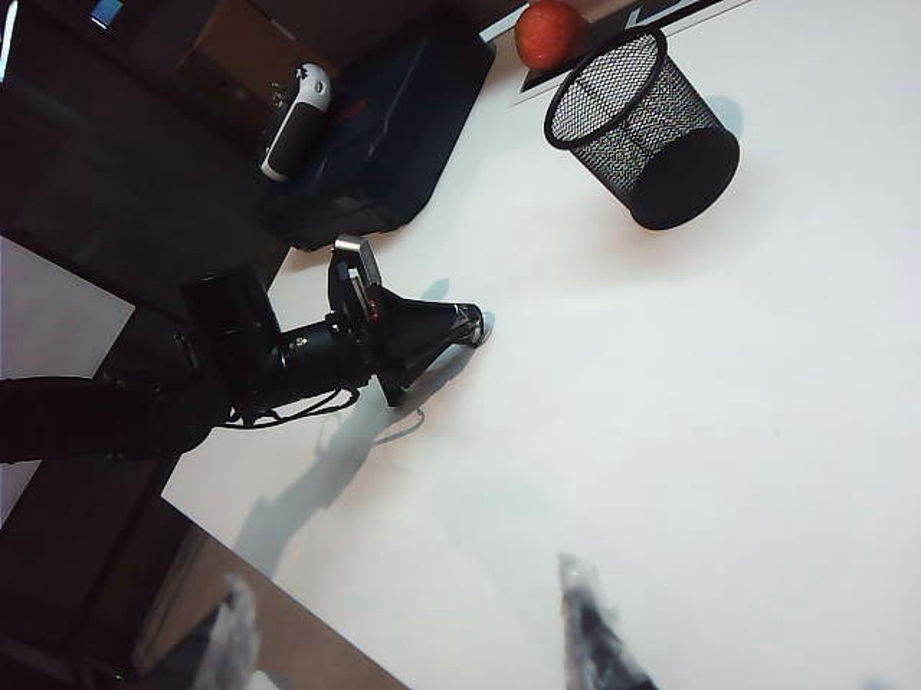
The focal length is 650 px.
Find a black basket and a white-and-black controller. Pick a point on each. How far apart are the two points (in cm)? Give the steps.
Black basket: at (625, 111), depth ≈ 38.0 cm
White-and-black controller: at (295, 125), depth ≈ 86.2 cm
Offset across the image ≈ 35.2 cm
Depth offset = 86.2 - 38.0 = 48.2 cm
Straight-line distance = sqrt(offset across the image^2 + depth offset^2) = sqrt(35.2^2 + 48.2^2) = 59.7 cm
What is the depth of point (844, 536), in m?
0.281
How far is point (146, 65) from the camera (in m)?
2.868
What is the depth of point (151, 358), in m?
2.602
